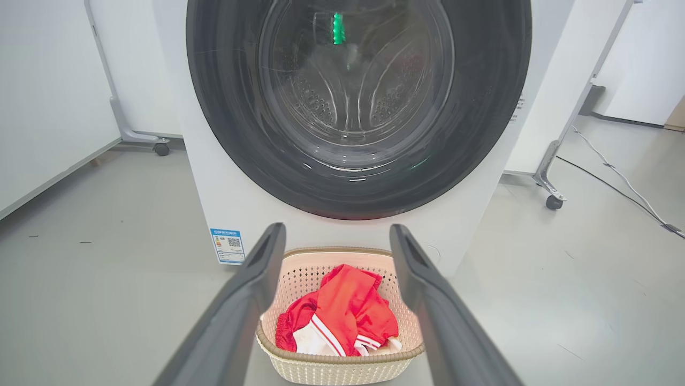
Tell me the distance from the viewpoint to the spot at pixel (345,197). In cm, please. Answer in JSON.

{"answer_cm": 49.8}

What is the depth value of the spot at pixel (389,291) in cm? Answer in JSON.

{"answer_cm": 51.5}

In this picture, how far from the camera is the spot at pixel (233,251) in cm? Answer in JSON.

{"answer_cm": 61.5}

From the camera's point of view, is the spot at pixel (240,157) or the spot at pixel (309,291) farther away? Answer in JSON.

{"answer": "spot at pixel (309,291)"}

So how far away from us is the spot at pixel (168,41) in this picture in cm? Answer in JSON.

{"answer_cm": 39.8}

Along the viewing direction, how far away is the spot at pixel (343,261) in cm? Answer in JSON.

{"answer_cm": 53.9}

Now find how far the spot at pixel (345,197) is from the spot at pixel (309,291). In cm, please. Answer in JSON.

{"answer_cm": 21.7}

